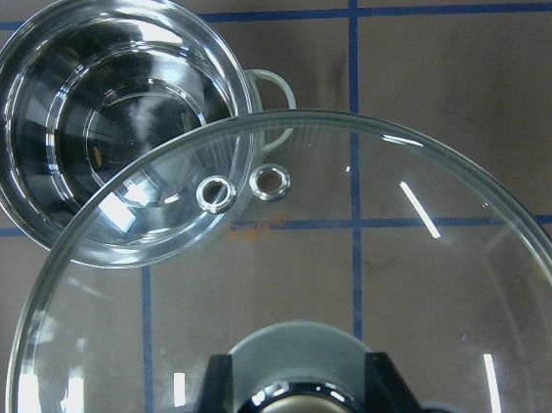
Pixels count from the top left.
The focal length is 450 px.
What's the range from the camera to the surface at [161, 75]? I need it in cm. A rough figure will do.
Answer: 46 centimeters or so.
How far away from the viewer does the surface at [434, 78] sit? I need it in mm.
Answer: Close to 512 millimeters.
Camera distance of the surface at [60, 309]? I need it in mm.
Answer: 217 millimeters, roughly.
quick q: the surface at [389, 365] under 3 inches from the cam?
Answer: No.
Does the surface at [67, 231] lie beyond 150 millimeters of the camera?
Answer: Yes.
